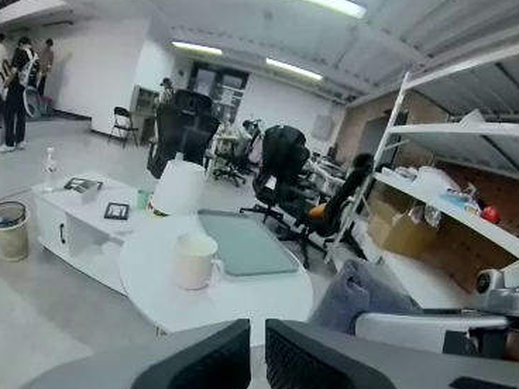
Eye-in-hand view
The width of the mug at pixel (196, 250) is eighty-eight millimetres.
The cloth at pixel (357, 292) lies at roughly one hundred forty-two millimetres from the camera.
